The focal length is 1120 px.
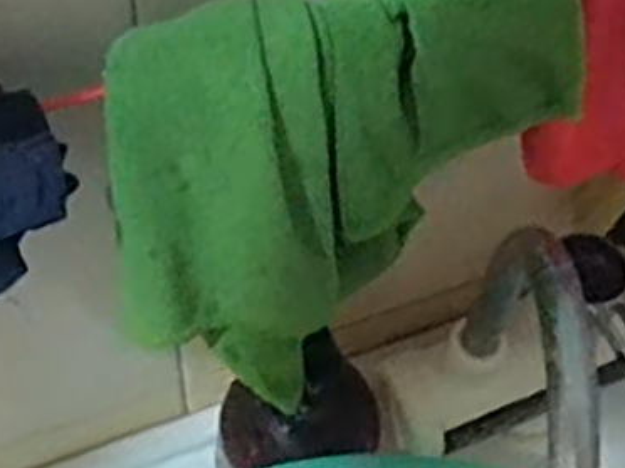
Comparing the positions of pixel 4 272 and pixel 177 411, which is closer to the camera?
pixel 4 272

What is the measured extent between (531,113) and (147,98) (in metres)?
0.15

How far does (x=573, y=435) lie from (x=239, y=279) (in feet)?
0.42

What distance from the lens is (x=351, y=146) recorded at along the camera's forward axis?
1.252ft

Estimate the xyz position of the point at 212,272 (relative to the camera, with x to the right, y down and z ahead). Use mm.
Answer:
(-35, 14, 397)

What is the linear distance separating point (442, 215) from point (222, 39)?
0.906ft

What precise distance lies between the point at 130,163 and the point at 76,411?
278mm

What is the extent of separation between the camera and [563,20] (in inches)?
14.94

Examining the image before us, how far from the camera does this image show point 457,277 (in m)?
0.60

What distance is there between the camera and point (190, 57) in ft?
1.11

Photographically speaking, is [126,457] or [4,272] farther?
[126,457]

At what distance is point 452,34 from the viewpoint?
1.233 feet

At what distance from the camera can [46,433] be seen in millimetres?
597

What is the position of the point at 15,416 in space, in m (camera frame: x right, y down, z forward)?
(-0.153, 0.094, 0.579)

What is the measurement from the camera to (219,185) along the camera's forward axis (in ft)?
1.21

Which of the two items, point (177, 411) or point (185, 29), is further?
point (177, 411)

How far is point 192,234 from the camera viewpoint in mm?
384

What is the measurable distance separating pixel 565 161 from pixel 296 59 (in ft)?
0.52

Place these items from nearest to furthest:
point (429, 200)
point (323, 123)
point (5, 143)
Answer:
point (5, 143) < point (323, 123) < point (429, 200)

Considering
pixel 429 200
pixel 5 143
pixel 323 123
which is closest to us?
pixel 5 143

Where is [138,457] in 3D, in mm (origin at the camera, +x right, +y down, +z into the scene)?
(-97, 124, 624)

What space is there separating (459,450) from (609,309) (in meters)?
0.11

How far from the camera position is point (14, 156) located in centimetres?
33.1
